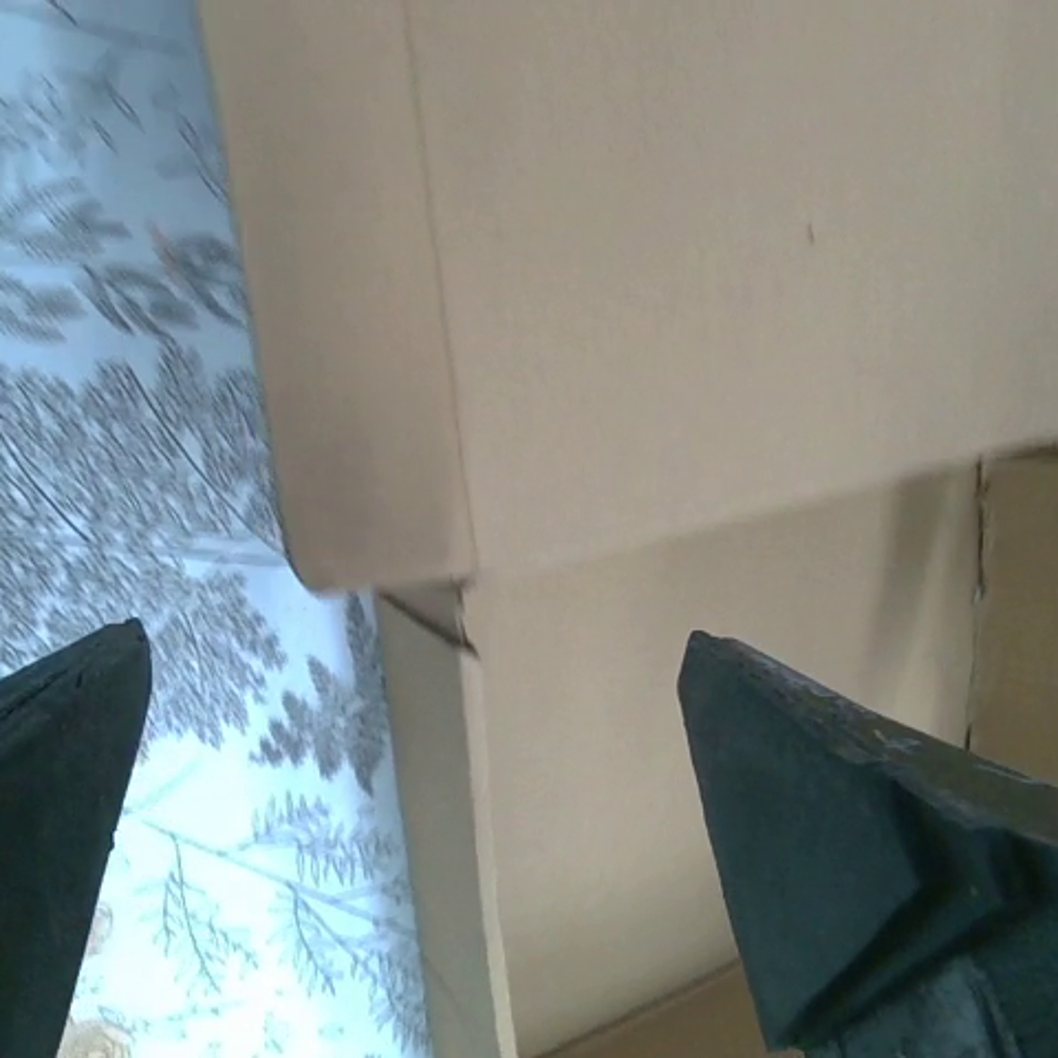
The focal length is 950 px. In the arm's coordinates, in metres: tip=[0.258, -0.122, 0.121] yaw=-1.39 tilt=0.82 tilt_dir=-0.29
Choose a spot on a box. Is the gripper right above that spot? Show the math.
Box: pixel (946, 589)
Spot straight below the gripper: (232, 547)
Error right in the picture ≈ 0.287 m
Error up in the picture ≈ -0.036 m
Picture right, in the arm's axes = (cos(yaw), sin(yaw)) = (cos(-1.39), sin(-1.39)) = (0.180, -0.984)
Picture up, in the arm's axes = (-sin(yaw), cos(yaw)) = (0.984, 0.180)
Move = error right × picture right + error up × picture up = 0.287 × (0.180, -0.984) + (-0.036) × (0.984, 0.180) = (0.016, -0.289) m
New position = tip + move = (0.258, -0.122) + (0.016, -0.289) = (0.274, -0.411) m
Distance to move = √(0.016² + (-0.289)²) = 0.289 m
Lined up (within 0.02 m)? 0.289 ≥ 0.02, so no
